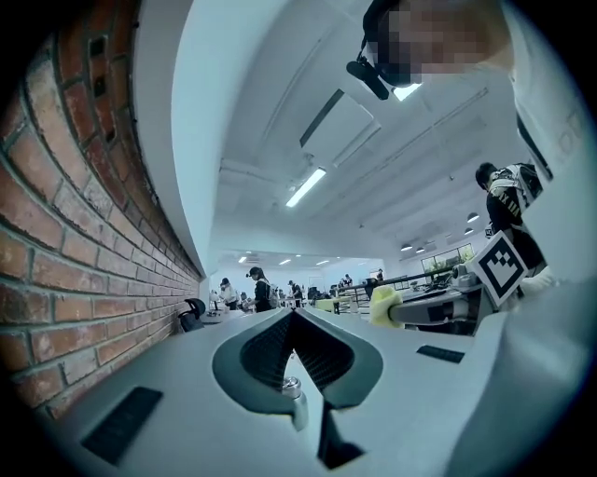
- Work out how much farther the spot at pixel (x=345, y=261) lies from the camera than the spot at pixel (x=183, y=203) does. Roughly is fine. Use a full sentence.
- The depth of the spot at pixel (x=345, y=261) exceeds that of the spot at pixel (x=183, y=203) by 458 cm.
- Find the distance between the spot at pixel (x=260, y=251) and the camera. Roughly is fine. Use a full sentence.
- Relative to the camera, the spot at pixel (x=260, y=251) sits at a depth of 340 cm.
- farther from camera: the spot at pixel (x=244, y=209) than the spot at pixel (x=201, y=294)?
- yes
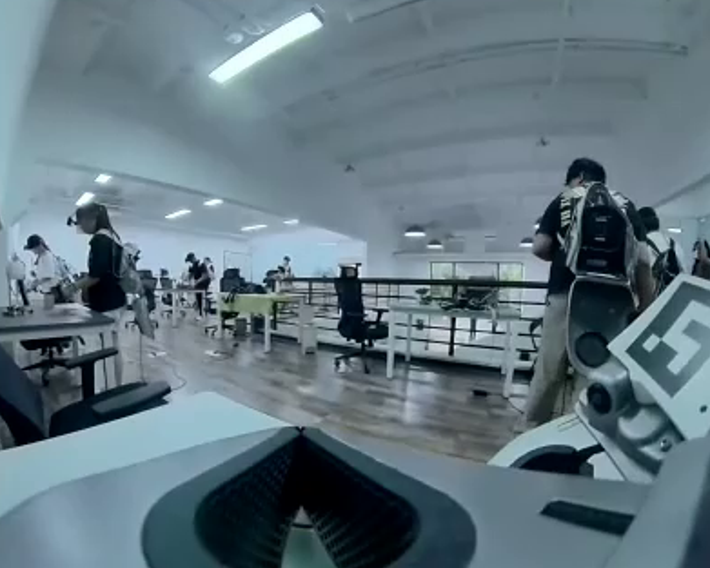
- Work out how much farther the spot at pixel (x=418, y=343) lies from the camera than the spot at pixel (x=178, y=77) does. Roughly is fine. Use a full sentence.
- The depth of the spot at pixel (x=418, y=343) exceeds that of the spot at pixel (x=178, y=77) by 148 cm.
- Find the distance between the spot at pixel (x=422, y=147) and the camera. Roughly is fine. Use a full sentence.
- Relative to the camera, the spot at pixel (x=422, y=147) sits at a depth of 463 cm.
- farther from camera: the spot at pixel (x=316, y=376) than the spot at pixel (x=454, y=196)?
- no
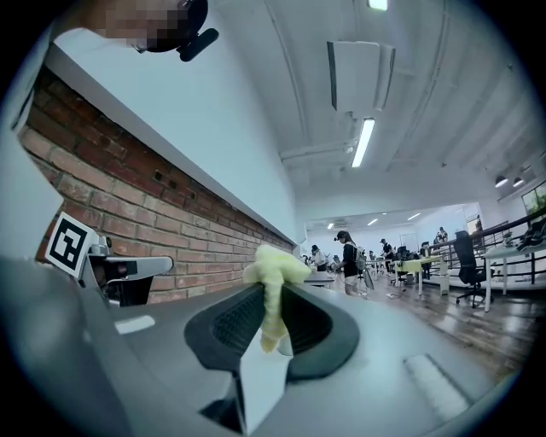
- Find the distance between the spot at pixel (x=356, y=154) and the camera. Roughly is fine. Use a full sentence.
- Relative to the camera, the spot at pixel (x=356, y=154) sits at a depth of 204 cm.
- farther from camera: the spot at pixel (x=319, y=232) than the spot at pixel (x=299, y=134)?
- yes
